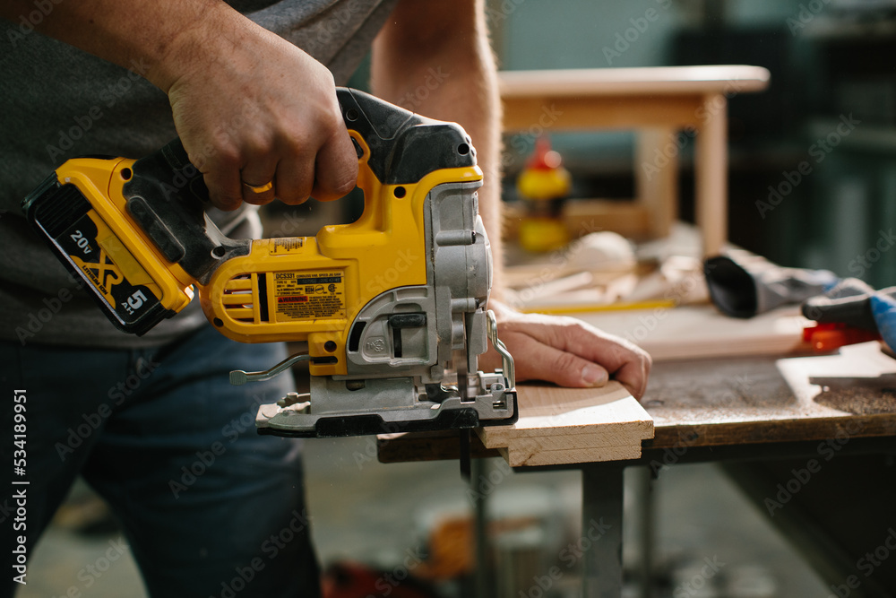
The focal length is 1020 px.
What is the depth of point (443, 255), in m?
0.586
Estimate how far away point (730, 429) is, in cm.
64.0
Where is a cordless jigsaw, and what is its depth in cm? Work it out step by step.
Pixel: (309, 285)
Endpoints: (22, 206), (492, 321)
Span in pixels = √((492 - 22)² + (321 - 206)²) = 484 px
Real span ≈ 28.3 cm
Distance from the camera = focal length · real span / span in pixels = 1020 · 28.3 / 484 = 59.6 cm
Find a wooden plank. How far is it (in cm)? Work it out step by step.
Pixel: (572, 426)
Endpoints: (477, 433), (650, 419)
Span in pixels = √((650 - 477)² + (433 - 419)²) = 174 px
Real span ≈ 10.5 cm
Distance from the camera = focal length · real span / span in pixels = 1020 · 10.5 / 174 = 61.6 cm
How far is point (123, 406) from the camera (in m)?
0.742
